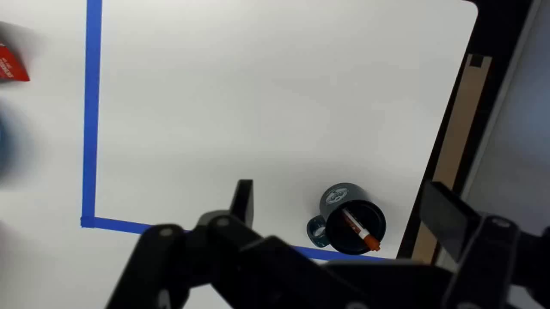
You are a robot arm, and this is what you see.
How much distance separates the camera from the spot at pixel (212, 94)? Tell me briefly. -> 0.545 m, roughly.
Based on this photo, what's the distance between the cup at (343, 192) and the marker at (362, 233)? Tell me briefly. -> approx 0.075 m
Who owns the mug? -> The photo can't tell
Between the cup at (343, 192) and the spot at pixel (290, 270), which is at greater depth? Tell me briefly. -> The cup at (343, 192) is further away.
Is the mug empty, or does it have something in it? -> It has something in it
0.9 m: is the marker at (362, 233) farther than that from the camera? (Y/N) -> N
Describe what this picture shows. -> A black gripper is above a white surface marked with blue tape, where a dark mug holds a red-orange and white marker, and a red object is partly visible at the left edge.
